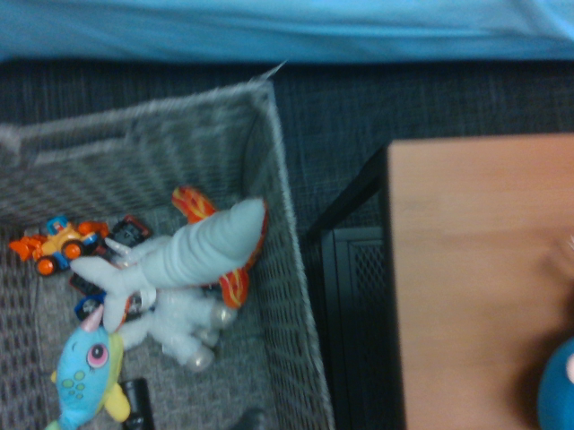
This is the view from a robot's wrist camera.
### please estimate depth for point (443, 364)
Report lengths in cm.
39.5

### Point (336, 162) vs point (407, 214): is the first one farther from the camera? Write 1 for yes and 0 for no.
1

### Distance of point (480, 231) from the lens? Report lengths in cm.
41.3

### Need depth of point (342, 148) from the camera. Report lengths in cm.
117.2

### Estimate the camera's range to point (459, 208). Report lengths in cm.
41.4

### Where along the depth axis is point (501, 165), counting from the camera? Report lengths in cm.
42.3

